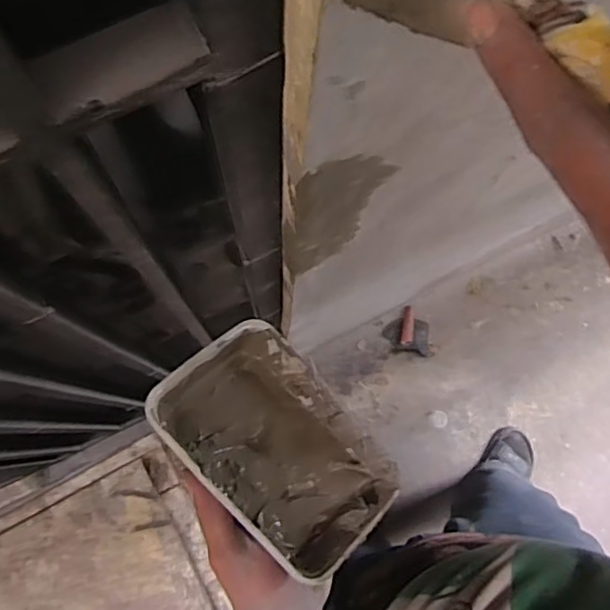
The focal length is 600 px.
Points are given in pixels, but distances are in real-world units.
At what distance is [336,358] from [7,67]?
1.38 metres

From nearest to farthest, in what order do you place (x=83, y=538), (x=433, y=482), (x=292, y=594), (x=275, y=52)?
1. (x=275, y=52)
2. (x=292, y=594)
3. (x=83, y=538)
4. (x=433, y=482)

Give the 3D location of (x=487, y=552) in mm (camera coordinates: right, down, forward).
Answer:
(137, 186, 459)

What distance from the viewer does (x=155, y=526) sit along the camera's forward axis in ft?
2.35

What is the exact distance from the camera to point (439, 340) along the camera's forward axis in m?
1.66

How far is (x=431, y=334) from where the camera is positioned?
165.2 cm

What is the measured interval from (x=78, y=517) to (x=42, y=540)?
1.96 inches

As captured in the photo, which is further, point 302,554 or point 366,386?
point 366,386

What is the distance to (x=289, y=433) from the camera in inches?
18.43

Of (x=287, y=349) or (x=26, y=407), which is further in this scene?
(x=26, y=407)

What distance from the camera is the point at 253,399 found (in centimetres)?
47.6

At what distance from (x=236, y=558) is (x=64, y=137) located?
294mm

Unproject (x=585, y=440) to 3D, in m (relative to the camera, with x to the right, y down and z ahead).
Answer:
(0.761, 0.369, 1.666)

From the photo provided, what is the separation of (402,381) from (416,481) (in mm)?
263

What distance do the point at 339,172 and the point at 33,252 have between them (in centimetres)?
45.2

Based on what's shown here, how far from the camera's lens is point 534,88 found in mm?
190

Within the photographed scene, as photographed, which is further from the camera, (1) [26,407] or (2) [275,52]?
(1) [26,407]

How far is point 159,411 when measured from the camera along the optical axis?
433 millimetres

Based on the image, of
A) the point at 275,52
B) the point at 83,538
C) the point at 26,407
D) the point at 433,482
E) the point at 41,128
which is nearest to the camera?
the point at 41,128

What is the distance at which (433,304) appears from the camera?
5.380 feet

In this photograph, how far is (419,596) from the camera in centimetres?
44.5

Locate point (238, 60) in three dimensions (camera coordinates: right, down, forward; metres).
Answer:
(-0.033, -0.121, 0.300)

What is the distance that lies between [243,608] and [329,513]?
88mm
